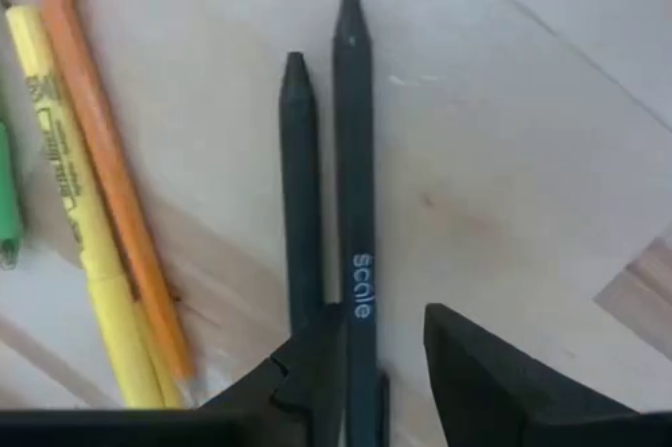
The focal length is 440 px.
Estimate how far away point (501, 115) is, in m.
0.110
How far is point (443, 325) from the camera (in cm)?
9.2
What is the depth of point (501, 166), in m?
0.114
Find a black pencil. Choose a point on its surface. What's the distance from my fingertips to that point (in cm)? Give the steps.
Where the fingertips would meet: at (386, 319), depth ≈ 10.9 cm
Black pencil: at (296, 109), depth ≈ 11.1 cm
Forward = object depth − fingertip depth = 11.1 − 10.9 = 0.2 cm
Right of the fingertips ≈ -2.3 cm
Down from the fingertips ≈ -5.3 cm
Total distance = √(forward² + right² + down²) = √(0.2² + (-2.3)² + (-5.3)²) = 5.8 cm
